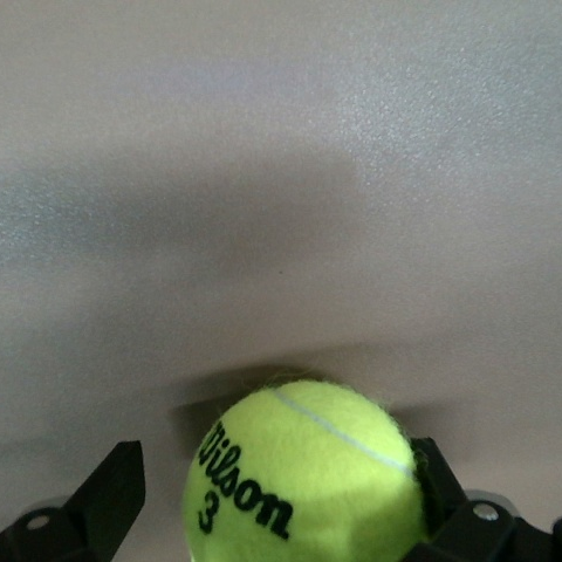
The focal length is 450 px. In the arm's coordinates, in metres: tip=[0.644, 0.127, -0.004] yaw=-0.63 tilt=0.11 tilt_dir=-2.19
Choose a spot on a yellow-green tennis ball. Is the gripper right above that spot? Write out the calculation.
Yellow-green tennis ball: pixel (300, 477)
Where the gripper would land: (277, 447)
Offset right in the image ≈ 0.009 m
Offset up in the image ≈ 0.025 m (as if seen from straight overhead; perspective puts the point's pixel below the landing spot)
Image right, in the arm's axes = (cos(yaw), sin(yaw)) = (cos(-0.63), sin(-0.63)) = (0.808, -0.589)
Image up, in the arm's axes = (-sin(yaw), cos(yaw)) = (0.589, 0.808)
Move = offset right * image right + offset up * image up = 0.009 * (0.808, -0.589) + 0.025 * (0.589, 0.808) = (0.022, 0.015) m
New position = tip + move = (0.644, 0.127) + (0.022, 0.015) = (0.666, 0.142) m
Distance to move = sqrt(0.022^2 + 0.015^2) = 0.027 m
Lined up (within 0.02 m)? 0.027 >= 0.02, so no
